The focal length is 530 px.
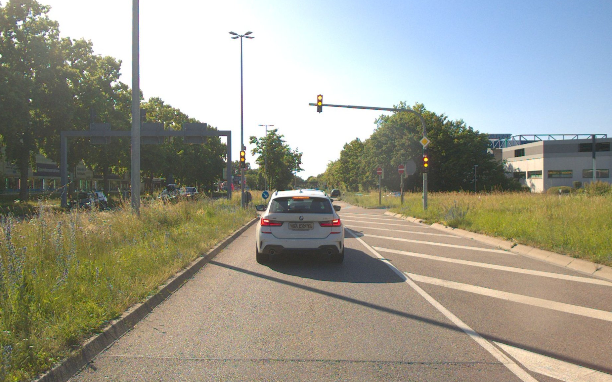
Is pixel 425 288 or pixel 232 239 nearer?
pixel 425 288

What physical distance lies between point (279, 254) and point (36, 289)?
530cm

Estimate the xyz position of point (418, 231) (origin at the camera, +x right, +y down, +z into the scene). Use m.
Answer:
(4.14, 1.42, 19.59)

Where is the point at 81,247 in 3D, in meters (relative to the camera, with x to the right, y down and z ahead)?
(-3.36, 0.80, 8.03)

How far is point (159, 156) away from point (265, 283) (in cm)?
6945

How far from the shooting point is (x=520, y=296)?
25.6 ft

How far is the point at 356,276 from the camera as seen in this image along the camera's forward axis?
32.7 ft

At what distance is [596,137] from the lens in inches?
3067

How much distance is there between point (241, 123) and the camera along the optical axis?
46.9 m

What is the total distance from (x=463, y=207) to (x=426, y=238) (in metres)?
9.23

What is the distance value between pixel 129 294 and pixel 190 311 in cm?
80

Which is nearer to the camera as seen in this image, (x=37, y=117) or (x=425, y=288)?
(x=425, y=288)

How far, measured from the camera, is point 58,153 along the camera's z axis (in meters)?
47.8

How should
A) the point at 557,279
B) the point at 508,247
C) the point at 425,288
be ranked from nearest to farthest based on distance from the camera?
the point at 425,288 < the point at 557,279 < the point at 508,247

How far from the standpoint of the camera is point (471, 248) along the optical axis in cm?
1430

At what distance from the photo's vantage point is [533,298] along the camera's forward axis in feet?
25.2

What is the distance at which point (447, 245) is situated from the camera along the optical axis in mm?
14855

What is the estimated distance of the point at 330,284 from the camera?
8.69 m

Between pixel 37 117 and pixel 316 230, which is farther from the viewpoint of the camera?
pixel 37 117

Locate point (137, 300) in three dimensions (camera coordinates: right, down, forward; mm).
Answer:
(-2137, 1325, 6793)

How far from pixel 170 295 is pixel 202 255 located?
3614 mm

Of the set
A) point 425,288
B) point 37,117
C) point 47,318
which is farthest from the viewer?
point 37,117

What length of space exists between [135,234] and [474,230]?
11269 mm
